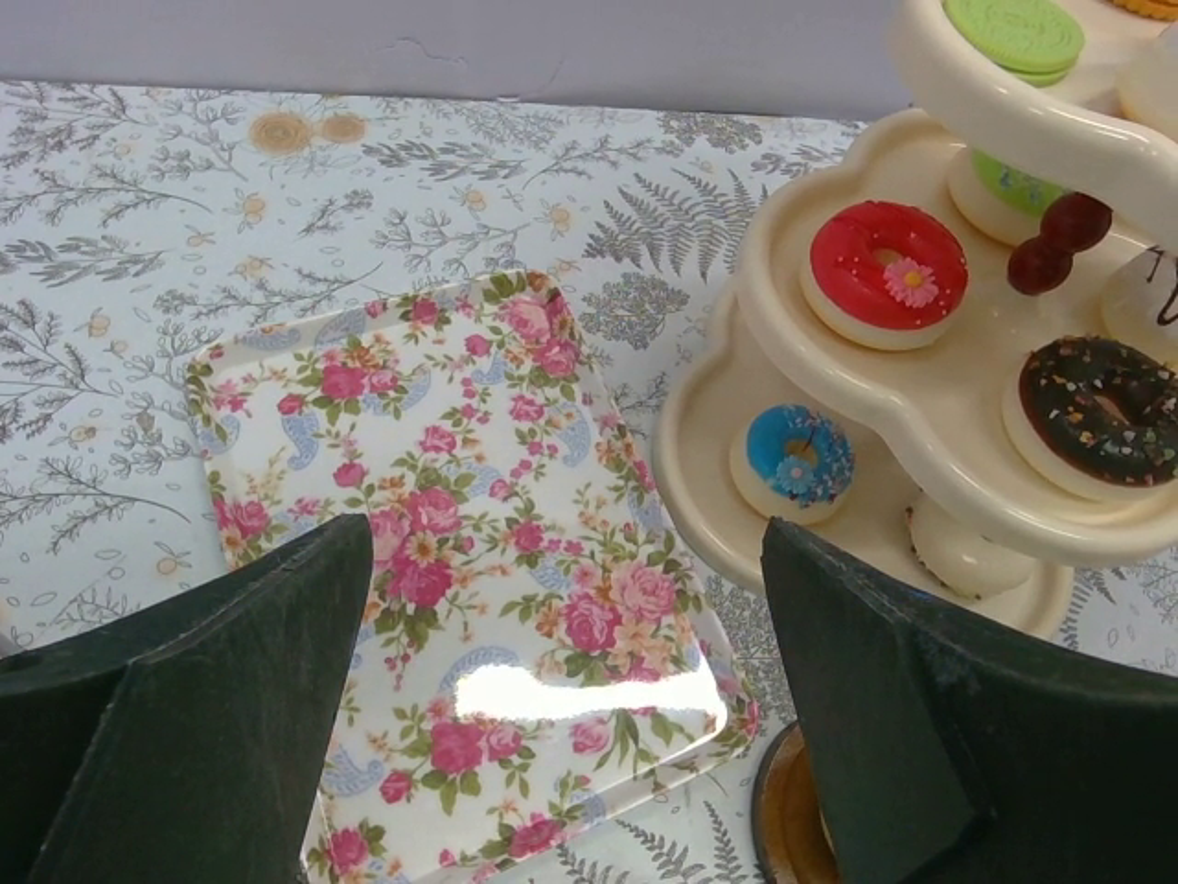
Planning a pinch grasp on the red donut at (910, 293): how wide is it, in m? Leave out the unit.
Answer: 0.062
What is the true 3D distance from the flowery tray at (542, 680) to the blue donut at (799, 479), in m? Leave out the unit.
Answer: 0.168
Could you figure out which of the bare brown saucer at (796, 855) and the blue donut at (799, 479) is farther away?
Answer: blue donut
